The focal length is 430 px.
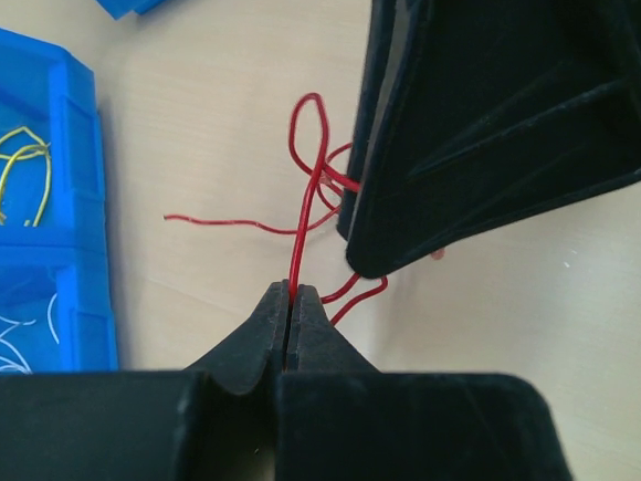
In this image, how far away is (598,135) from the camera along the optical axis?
0.097m

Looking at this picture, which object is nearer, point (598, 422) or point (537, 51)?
point (537, 51)

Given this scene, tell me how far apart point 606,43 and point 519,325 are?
0.669 feet

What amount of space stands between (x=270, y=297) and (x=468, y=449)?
99 millimetres

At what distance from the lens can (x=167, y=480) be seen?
0.032 m

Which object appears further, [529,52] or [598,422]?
[598,422]

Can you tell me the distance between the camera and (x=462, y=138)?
102 millimetres

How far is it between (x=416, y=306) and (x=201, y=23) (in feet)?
0.926

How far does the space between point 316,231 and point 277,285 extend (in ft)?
0.518

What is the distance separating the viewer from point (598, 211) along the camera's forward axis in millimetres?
259

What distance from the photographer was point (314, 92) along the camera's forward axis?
316 mm

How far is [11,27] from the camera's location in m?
0.405

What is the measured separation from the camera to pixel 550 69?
3.67 inches

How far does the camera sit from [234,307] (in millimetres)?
297

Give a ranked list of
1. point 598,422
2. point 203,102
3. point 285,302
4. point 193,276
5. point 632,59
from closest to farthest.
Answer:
1. point 632,59
2. point 285,302
3. point 598,422
4. point 193,276
5. point 203,102

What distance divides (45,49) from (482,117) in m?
0.322

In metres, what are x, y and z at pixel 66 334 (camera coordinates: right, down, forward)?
(-0.156, 0.058, 0.259)

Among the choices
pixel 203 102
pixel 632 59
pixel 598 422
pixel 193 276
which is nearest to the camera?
pixel 632 59

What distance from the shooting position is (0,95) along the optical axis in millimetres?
323

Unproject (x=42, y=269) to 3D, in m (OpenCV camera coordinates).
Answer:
(-0.174, 0.018, 0.264)

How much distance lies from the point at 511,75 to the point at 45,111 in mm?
375

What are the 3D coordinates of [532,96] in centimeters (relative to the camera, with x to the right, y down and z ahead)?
(4.7, -3.2, 9.7)

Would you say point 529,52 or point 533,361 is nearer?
point 529,52
